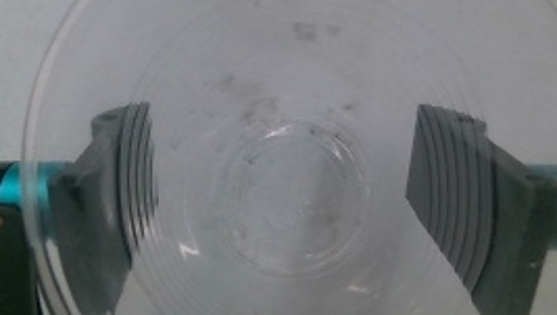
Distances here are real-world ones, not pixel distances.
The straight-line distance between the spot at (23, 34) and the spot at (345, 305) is 14.5 cm.
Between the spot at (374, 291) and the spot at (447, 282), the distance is 2.1 cm.
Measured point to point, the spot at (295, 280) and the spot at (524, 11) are 11.6 cm apart.
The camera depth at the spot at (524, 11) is 15.4 cm.
